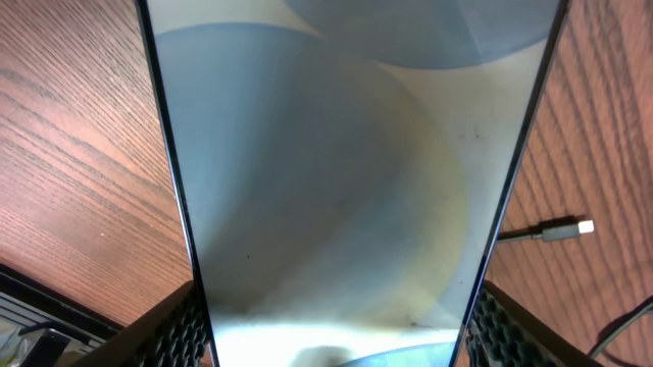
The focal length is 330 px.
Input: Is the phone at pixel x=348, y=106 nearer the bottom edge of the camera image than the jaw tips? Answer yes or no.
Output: no
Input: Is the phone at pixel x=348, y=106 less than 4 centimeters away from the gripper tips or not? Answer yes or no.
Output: no
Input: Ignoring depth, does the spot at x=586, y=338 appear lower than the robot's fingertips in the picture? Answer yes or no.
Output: yes
